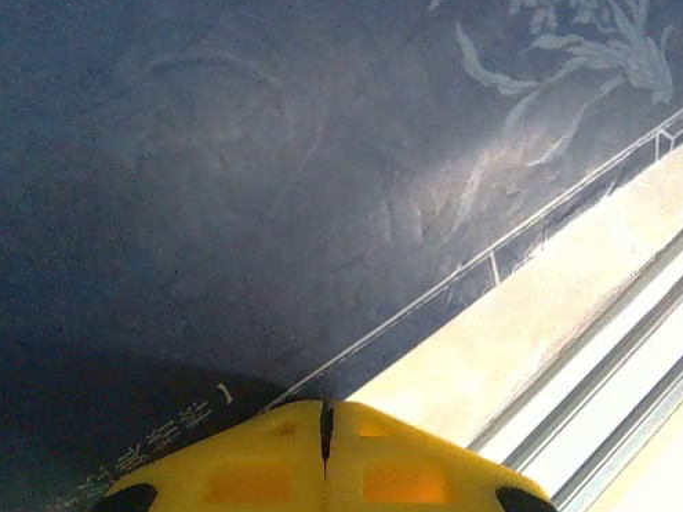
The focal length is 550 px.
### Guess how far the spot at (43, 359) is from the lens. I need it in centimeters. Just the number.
6.8

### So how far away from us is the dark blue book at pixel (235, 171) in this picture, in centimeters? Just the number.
7.3

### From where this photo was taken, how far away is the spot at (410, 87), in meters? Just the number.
0.083

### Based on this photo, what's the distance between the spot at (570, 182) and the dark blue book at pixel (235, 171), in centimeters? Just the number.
7.2

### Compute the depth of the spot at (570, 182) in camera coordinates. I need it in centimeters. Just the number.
11.1

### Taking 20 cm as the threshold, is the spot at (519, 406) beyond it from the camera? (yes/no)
No

